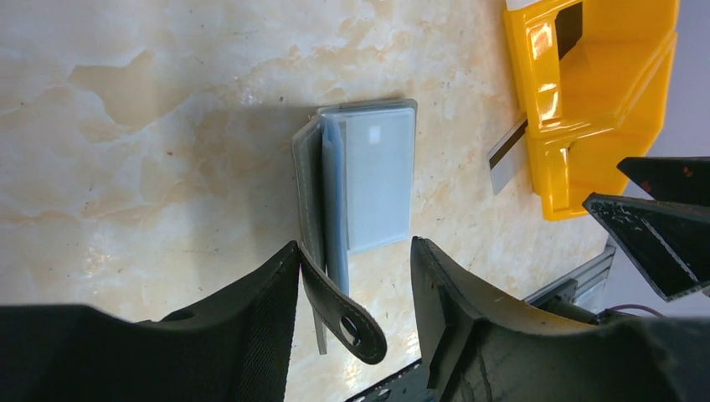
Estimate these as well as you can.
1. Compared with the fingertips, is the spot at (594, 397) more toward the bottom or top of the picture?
bottom
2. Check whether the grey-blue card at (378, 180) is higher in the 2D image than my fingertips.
yes
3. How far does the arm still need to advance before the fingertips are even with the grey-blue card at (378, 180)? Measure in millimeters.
82 mm
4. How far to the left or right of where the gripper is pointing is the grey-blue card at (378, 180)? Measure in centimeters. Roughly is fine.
1 cm to the right
